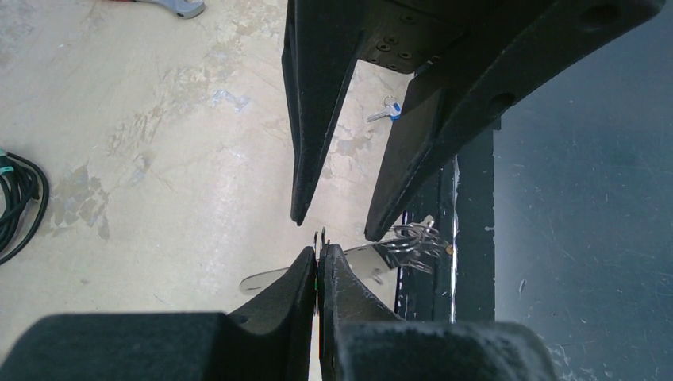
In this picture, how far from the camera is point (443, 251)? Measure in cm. 41.3 cm
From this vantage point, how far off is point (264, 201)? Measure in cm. 44.0 cm
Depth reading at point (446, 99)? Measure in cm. 11.0 cm
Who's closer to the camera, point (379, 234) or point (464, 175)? point (379, 234)
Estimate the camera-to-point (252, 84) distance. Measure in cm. 50.7 cm
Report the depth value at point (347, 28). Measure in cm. 8.9 cm
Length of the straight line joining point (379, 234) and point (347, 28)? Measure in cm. 8.5 cm
